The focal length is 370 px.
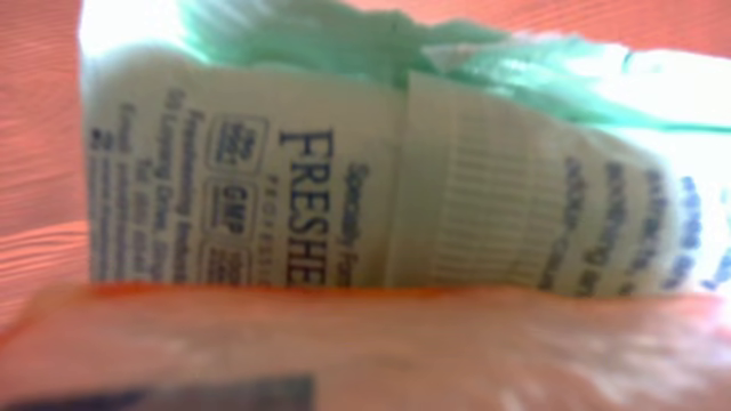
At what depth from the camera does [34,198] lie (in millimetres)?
312

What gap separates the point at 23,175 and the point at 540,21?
48.7 cm

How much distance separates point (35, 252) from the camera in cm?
31.3

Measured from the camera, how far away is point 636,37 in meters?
0.370

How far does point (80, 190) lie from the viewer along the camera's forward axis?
317mm

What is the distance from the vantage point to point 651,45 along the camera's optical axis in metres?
0.372

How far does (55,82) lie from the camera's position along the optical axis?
0.312 meters

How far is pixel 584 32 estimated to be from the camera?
0.363 metres

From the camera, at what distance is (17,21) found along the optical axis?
0.307 m

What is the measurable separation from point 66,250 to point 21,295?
0.052 meters

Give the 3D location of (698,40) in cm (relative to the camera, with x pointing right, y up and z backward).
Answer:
(34.1, 17.0, -37.8)

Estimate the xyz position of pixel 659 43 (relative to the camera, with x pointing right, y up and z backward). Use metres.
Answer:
(0.298, 0.165, -0.373)

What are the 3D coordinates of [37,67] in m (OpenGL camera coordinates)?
(-0.278, 0.117, -0.310)

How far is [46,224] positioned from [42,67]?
0.132 m

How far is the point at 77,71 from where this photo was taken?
0.313 m

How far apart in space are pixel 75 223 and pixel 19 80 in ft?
0.417

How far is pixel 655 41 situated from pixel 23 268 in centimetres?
62.7

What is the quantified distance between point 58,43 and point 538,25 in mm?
432
